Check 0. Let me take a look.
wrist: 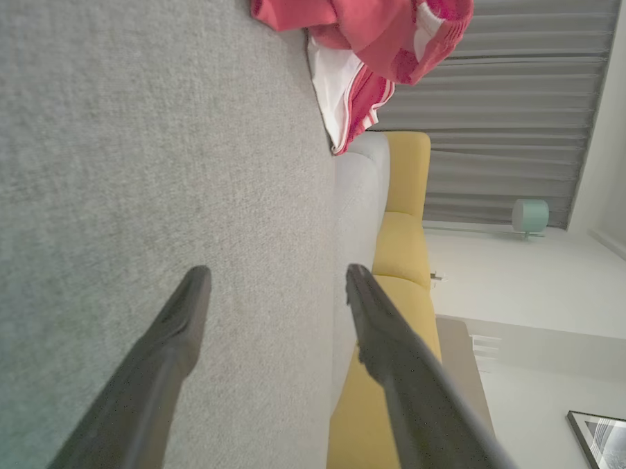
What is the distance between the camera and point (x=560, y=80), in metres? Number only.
3.2
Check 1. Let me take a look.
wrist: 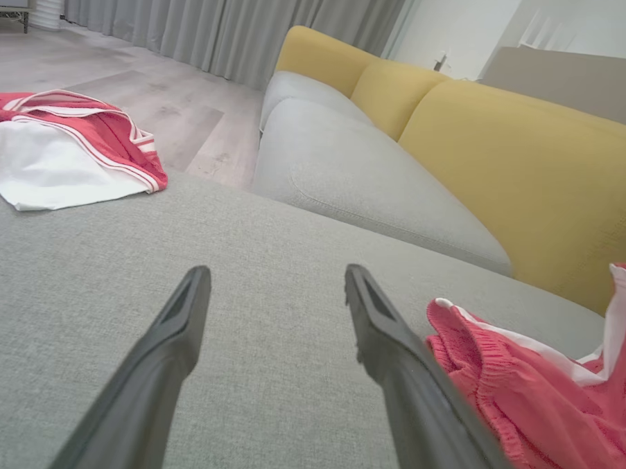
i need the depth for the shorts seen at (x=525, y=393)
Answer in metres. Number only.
0.2
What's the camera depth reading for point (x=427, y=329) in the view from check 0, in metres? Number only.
1.4
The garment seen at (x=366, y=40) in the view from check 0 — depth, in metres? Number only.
0.2
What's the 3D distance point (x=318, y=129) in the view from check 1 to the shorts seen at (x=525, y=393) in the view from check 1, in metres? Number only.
0.9
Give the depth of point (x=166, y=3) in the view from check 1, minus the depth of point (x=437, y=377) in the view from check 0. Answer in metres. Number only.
3.0
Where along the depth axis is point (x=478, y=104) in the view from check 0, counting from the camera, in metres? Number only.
3.4
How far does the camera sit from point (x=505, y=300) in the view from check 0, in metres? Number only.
2.2
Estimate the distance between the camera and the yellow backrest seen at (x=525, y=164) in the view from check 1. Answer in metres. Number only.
0.9
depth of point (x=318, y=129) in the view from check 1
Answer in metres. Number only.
1.0
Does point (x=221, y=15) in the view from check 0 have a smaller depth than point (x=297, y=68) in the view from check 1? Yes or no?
Yes
